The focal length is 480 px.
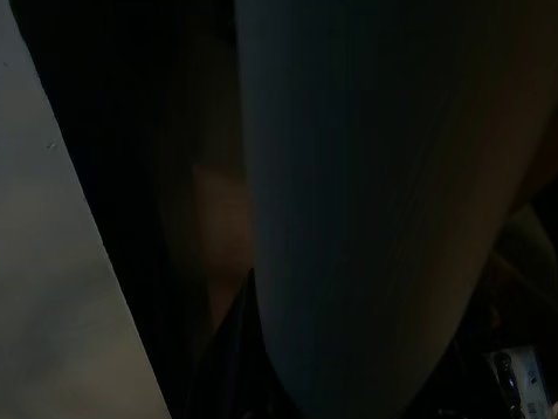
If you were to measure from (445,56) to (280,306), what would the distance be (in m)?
0.035

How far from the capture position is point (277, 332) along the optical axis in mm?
63

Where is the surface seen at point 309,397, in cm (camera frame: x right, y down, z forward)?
(0.4, 2.6, 6.5)

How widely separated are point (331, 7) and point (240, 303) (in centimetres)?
4.8

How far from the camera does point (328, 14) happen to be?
0.043m

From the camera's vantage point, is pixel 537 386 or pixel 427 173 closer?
pixel 427 173

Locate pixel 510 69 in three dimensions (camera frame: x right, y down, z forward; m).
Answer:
(0.022, -0.013, 0.043)

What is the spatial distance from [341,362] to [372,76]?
0.115 ft

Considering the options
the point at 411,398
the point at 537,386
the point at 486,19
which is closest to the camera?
the point at 486,19

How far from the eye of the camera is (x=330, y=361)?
6.0 centimetres

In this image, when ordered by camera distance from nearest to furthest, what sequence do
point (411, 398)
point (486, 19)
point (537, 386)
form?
point (486, 19)
point (411, 398)
point (537, 386)

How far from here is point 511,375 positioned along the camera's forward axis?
56.4cm

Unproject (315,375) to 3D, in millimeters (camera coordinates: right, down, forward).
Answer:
(5, 22, 62)

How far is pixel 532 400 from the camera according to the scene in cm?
53.6

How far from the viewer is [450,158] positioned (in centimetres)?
4.8

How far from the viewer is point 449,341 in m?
0.064

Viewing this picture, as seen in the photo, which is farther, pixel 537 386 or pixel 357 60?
pixel 537 386

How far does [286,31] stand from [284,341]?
0.038 metres

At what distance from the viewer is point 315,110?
0.048 meters

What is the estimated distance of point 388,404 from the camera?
0.064 metres

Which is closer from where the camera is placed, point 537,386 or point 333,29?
point 333,29
